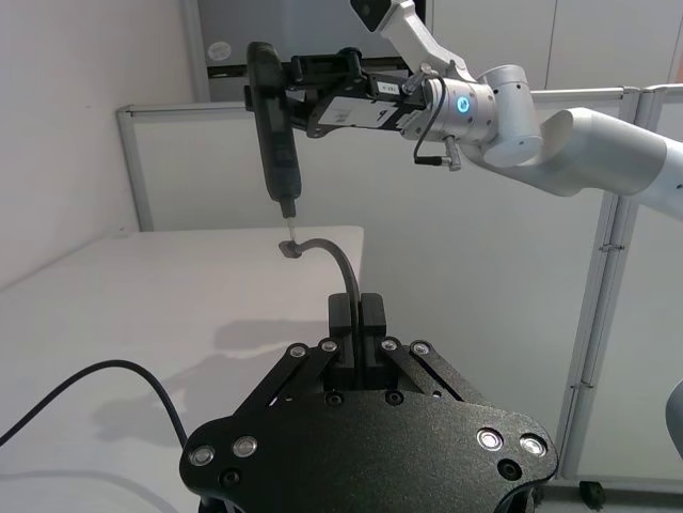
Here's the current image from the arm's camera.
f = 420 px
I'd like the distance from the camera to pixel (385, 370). 14.7 centimeters.
